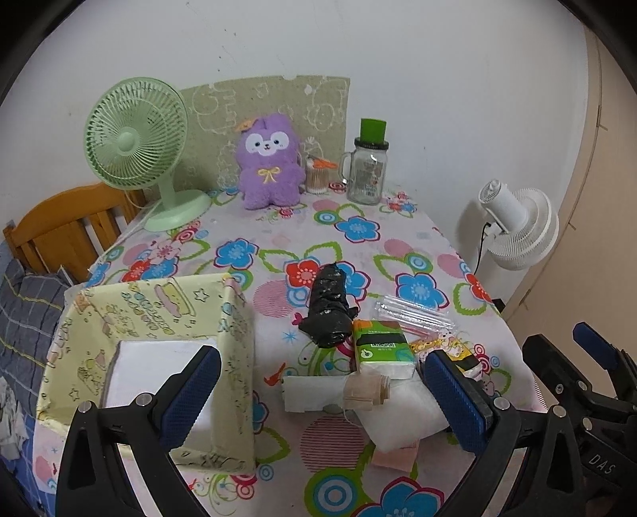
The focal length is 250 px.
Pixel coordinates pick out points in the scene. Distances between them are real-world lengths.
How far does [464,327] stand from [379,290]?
129 millimetres

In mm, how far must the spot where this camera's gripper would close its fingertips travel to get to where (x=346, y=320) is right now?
125

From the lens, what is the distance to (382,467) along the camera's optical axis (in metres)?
0.166

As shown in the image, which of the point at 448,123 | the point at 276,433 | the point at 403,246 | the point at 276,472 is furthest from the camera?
the point at 448,123

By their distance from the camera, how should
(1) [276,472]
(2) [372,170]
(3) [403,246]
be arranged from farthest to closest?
(2) [372,170] > (3) [403,246] > (1) [276,472]

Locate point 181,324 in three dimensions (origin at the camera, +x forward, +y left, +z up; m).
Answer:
(0.218, 0.142, -0.047)

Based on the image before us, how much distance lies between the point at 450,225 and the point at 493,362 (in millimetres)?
645

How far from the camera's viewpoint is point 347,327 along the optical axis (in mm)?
247

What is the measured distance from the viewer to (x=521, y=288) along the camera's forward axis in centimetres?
100.3

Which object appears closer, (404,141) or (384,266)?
(384,266)

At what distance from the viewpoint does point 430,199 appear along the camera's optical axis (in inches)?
27.04

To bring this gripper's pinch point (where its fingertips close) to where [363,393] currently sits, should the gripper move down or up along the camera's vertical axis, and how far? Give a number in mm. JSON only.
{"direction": "down", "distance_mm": 59}

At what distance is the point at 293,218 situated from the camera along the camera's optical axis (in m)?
0.464

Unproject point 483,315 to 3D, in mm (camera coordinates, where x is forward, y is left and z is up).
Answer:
(298, -236, -54)

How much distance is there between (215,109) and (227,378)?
57.9 cm

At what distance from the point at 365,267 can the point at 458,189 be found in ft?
1.825

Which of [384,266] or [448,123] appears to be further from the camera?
[448,123]

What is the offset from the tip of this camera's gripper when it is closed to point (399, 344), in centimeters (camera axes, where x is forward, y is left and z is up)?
(9.0, -7.5, -3.0)

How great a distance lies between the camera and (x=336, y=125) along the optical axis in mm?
515

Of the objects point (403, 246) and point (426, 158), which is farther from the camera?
point (426, 158)

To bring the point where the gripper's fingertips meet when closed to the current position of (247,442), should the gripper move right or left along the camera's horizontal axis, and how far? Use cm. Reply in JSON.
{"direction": "left", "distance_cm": 5.6}

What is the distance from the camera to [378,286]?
334mm

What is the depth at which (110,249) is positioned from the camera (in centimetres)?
38.4

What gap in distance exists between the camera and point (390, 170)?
612mm

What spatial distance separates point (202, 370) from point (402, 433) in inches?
6.33

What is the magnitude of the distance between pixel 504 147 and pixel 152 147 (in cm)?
96.3

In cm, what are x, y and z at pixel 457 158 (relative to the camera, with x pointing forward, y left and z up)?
(59.4, -41.3, 36.3)
